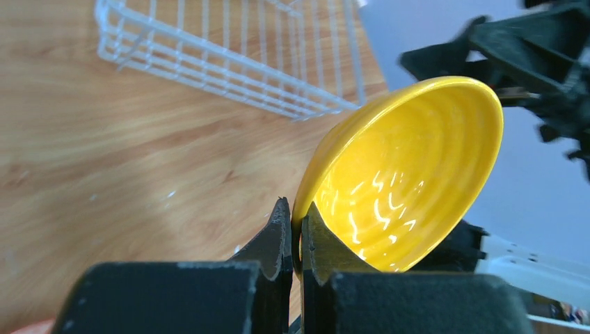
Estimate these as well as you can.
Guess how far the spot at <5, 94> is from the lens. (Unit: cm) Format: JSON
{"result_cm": 24.7}

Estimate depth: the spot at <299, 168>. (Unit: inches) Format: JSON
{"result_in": 18.0}

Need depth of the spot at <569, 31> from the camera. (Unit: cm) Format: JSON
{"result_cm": 22.4}

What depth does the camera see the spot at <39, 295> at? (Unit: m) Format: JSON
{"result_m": 0.232}

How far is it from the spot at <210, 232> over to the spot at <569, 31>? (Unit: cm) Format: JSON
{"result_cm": 36.9}

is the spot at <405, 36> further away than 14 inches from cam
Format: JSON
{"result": true}

